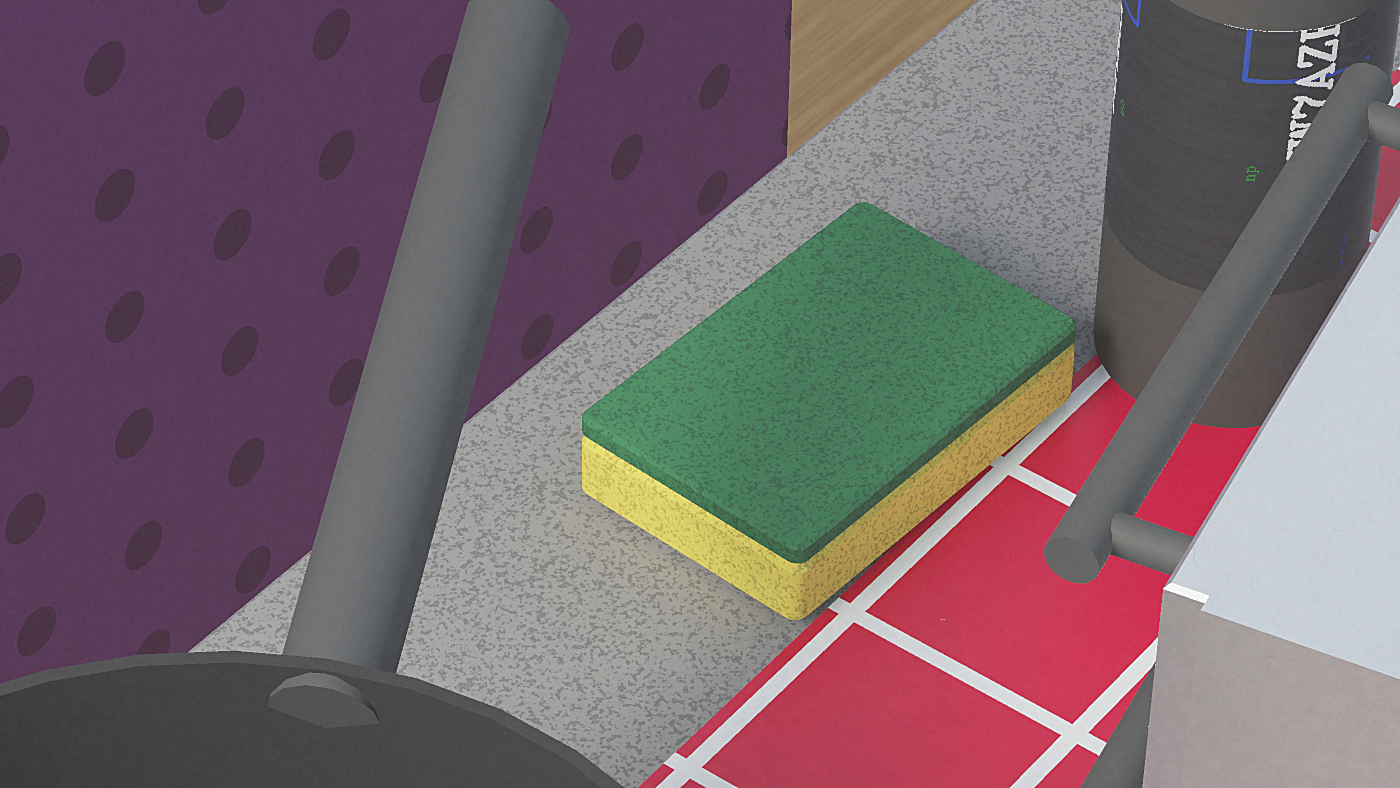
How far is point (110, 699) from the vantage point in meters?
0.978

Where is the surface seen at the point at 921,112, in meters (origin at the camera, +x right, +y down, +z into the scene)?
(0.053, -0.068, 1.273)

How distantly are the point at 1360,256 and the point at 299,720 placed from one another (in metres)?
0.310

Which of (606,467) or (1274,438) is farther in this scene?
(606,467)

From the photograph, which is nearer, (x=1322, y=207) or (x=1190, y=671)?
(x=1190, y=671)

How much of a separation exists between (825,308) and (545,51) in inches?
5.50

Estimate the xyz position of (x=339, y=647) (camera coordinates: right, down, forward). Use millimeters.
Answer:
(-67, 47, 978)

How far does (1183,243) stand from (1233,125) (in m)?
0.038

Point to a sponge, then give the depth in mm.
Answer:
(827, 408), 1160 mm

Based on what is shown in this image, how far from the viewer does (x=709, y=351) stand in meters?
1.173

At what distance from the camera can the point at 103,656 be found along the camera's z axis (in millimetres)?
1654

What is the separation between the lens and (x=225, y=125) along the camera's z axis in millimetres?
1576

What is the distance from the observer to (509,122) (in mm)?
1054

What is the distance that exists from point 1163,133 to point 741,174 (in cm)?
71.5

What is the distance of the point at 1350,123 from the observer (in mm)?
1037

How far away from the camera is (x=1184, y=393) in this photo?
38.55 inches

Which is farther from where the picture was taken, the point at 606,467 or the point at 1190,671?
the point at 606,467

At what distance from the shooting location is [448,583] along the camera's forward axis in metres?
1.154
